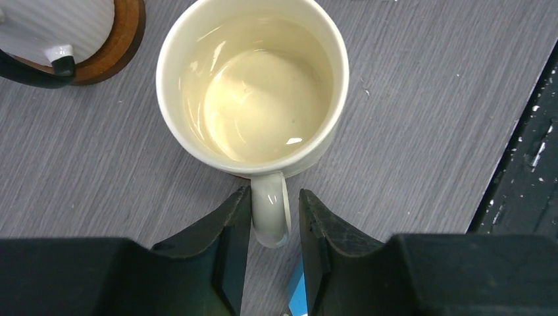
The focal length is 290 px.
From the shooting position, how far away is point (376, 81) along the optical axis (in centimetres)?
22.4

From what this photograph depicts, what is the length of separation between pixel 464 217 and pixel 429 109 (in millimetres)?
89

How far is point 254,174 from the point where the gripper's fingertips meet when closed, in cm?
2.3

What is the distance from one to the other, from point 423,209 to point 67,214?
284 millimetres

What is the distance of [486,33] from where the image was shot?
22.2 centimetres

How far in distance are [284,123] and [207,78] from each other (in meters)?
0.054

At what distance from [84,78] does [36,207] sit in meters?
0.113

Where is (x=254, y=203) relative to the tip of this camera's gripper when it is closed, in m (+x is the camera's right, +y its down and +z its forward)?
(-0.009, 0.003, -0.011)

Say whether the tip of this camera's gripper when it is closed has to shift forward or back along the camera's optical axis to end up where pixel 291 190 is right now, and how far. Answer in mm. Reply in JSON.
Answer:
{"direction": "forward", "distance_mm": 74}

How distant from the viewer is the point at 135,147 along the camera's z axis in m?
0.227

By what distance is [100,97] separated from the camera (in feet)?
0.749

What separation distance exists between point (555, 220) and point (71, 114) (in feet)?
1.284

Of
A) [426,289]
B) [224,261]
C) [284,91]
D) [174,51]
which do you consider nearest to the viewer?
[426,289]

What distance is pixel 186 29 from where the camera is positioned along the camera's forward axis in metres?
0.135

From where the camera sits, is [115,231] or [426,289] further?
[115,231]

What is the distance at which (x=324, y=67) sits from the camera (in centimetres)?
15.4

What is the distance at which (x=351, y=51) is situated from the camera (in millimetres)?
225

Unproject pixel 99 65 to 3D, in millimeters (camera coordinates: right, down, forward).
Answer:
(-138, -73, 217)

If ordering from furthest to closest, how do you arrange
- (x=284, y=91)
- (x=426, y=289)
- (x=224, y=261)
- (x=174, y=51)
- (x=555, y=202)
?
(x=555, y=202), (x=284, y=91), (x=174, y=51), (x=224, y=261), (x=426, y=289)

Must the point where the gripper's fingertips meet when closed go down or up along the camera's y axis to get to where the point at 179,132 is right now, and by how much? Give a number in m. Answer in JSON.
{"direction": "up", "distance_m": 0.030}

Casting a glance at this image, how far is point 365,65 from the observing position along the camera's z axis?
224mm

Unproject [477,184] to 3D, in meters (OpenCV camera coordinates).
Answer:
(0.156, 0.019, 0.220)

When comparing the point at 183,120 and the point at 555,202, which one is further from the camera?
the point at 555,202

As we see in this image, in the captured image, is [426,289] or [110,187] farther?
[110,187]

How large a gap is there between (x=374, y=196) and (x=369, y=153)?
34 millimetres

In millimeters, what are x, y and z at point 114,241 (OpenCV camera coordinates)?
(-20, 10, 34)

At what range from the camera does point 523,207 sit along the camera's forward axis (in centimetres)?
21.8
